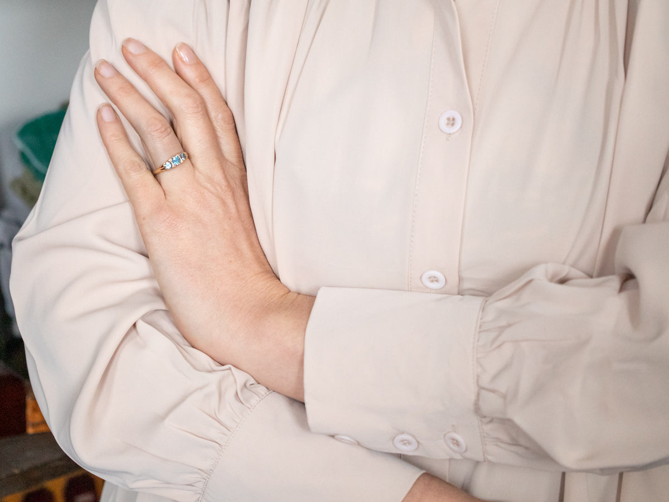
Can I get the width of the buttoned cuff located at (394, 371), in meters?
Roughly 0.081 m
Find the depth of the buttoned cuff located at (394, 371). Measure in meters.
Roughly 0.327 m
